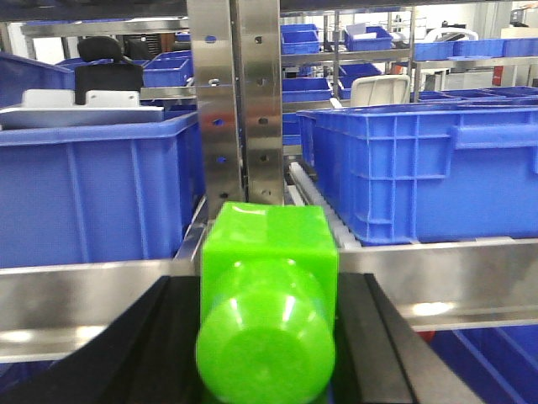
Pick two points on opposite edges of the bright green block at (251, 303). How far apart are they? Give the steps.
Real span ≈ 2.9 cm
Endpoints: (202, 302), (333, 307)
Span in the image = √((333 - 202)² + (307 - 302)²) = 131 px
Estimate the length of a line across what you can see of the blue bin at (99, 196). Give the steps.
Real span ≈ 15.0 cm
Endpoints: (95, 125), (104, 261)
Span in the image = √((104 - 95)² + (261 - 125)²) = 136 px
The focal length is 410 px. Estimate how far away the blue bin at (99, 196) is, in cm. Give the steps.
Depth = focal length × real span / span in the image = 410 × 15.0 / 136 = 45.2 cm
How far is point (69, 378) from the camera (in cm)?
6.9
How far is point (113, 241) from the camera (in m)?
0.452
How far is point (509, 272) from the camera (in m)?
0.452
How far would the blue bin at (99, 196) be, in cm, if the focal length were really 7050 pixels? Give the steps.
Depth = focal length × real span / span in the image = 7050 × 15.0 / 136 = 777.6 cm
